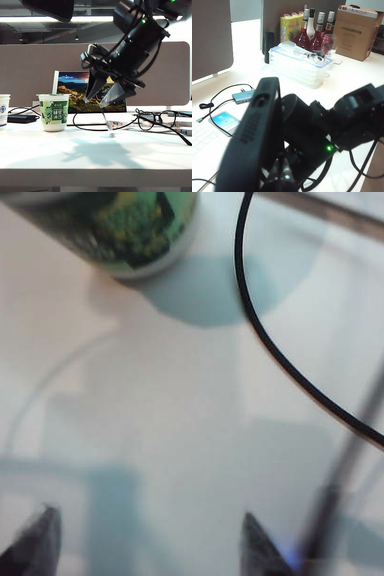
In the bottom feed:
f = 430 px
**Question:** Determine the axial distance between the fingertips and the green cup located at (118, 209). Measure in inches. Number only.
**Answer:** 3.2

**Question:** Gripper aimed at the green cup located at (118, 209), within 1 inch?
**Answer:** no

